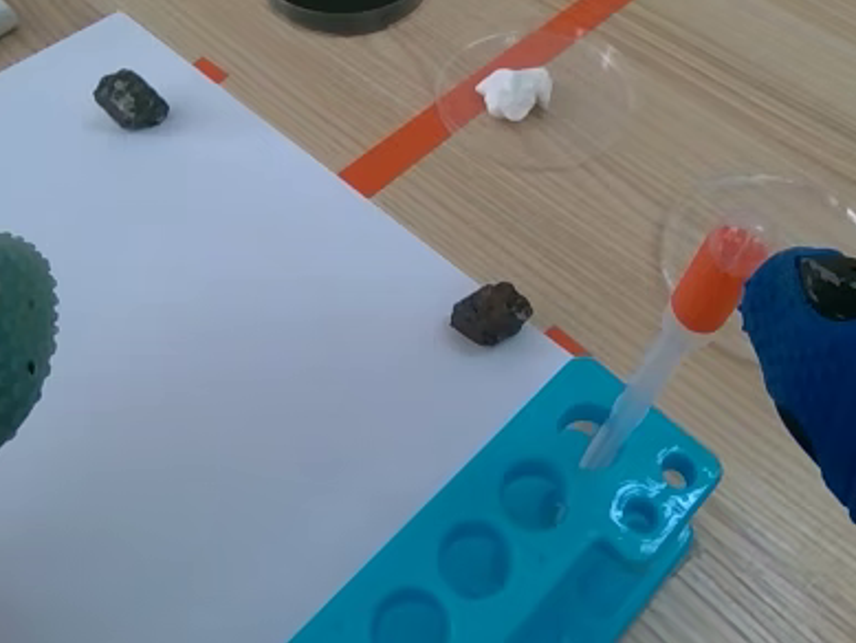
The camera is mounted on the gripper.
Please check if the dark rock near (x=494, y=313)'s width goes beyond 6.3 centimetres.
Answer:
Nope
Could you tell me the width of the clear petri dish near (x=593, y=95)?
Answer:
About 9.2 centimetres
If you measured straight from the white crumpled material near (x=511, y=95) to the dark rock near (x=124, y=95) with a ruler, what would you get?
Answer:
About 16.8 centimetres
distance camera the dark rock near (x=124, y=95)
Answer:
About 36.9 centimetres
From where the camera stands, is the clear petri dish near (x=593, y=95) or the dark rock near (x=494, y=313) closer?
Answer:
The dark rock
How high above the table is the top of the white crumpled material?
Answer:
About 1.6 centimetres
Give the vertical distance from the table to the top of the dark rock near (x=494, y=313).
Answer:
About 2.0 centimetres
